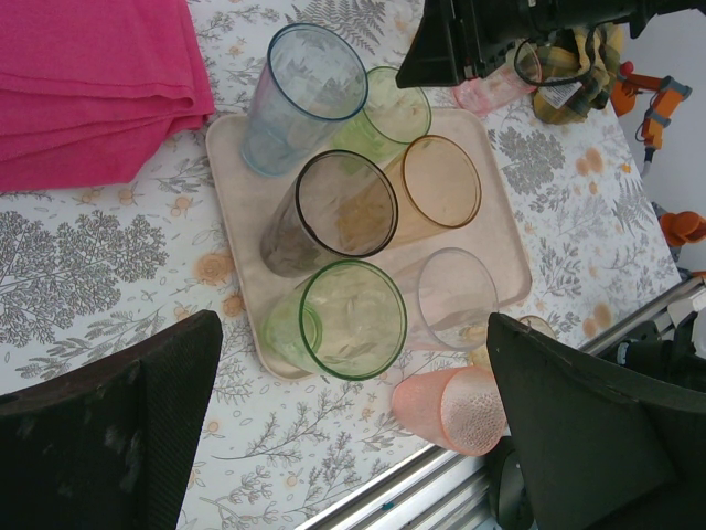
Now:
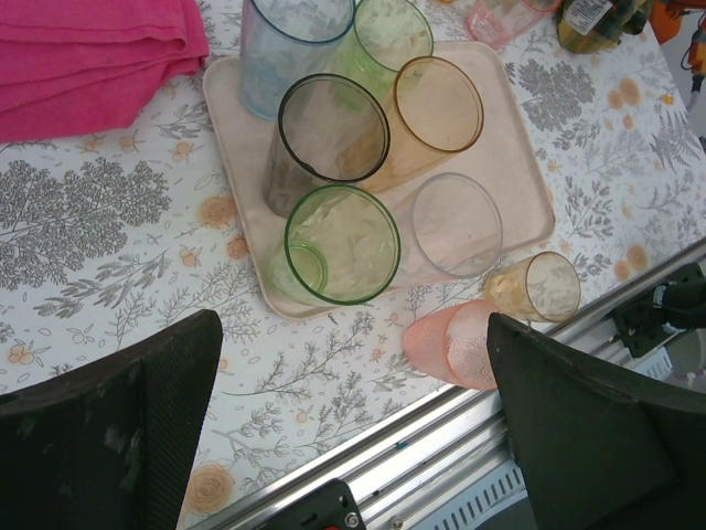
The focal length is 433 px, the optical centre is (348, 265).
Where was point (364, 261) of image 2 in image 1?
[366, 328]
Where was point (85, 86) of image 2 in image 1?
[88, 139]
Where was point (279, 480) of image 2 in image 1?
out of view
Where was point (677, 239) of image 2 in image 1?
[636, 297]
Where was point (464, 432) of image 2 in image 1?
[448, 490]
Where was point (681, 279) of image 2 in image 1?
[640, 337]
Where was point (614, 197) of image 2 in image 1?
[582, 258]
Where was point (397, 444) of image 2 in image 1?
[384, 505]
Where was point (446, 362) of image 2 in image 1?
[440, 429]
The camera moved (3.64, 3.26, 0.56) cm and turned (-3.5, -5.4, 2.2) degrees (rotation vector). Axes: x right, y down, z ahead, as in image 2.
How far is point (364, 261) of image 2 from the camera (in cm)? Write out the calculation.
Match in image 1: (366, 328)
Lens distortion: small
With the camera's turn undone = (366, 328) rotated by (3.5, 5.4, -2.2) degrees = (409, 300)
Shift in x = 409 - 364 = 45 px
Pixels from centre = 409 - 348 = 61 px
Depth = (focal length · move right - pixels from centre · move ahead) / shift = (433 · 3.64 - 61 · 0.56) / 45 = (1576.12 - 34.16) / 45 = 1541.96 / 45 = 34.3 cm
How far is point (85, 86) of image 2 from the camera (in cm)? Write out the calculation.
Match in image 1: (88, 139)
Lens distortion: small
With the camera's turn undone = (88, 139) rotated by (3.5, 5.4, -2.2) degrees = (132, 126)
Shift in x = 132 - 85 = 47 px
Pixels from centre = 132 - 348 = -216 px
Depth = (focal length · move right - pixels from centre · move ahead) / shift = (433 · 3.64 - (-216) · 0.56) / 47 = (1576.12 - (-120.96)) / 47 = 1697.08 / 47 = 36.1 cm
